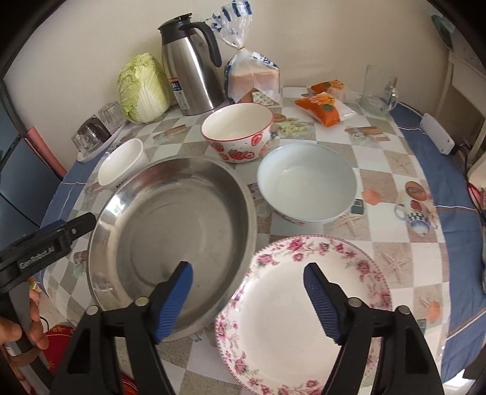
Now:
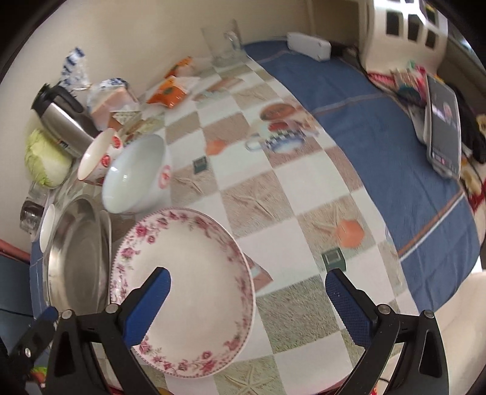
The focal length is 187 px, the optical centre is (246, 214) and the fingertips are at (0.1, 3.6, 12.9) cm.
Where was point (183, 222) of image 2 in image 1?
[344, 258]
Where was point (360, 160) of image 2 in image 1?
[452, 261]
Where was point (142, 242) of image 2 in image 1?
[286, 255]
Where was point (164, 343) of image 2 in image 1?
[265, 365]
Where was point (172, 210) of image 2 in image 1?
[343, 243]
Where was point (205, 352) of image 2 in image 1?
[310, 380]
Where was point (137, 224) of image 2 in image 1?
[297, 237]
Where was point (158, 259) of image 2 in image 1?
[292, 279]
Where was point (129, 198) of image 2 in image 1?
[280, 197]
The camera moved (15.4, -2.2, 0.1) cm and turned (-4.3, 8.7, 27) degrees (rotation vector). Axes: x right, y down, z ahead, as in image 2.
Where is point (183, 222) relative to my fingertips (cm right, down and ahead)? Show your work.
Same point in image 1: (344, 258)
Lens distortion: too large to triangulate
Depth ≈ 19.3 cm
Right of the camera ≈ -6.8 cm
Down from the camera ≈ 0.9 cm
Offset = (right, down, depth) - fingertips = (-6.8, 0.9, 19.3) - (0.1, 3.6, 12.9) = (-6.9, -2.7, 6.4) cm
Would closing now pinch that exact spot? no
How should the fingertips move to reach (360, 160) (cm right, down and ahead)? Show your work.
Same point in image 1: (452, 261)
Lens distortion: too large to triangulate
Depth ≈ 18.6 cm
Right of the camera ≈ 13.6 cm
Down from the camera ≈ -6.3 cm
Offset = (right, down, depth) - fingertips = (13.6, -6.3, 18.6) - (0.1, 3.6, 12.9) = (13.5, -9.9, 5.7) cm
Would closing now pinch that exact spot? no
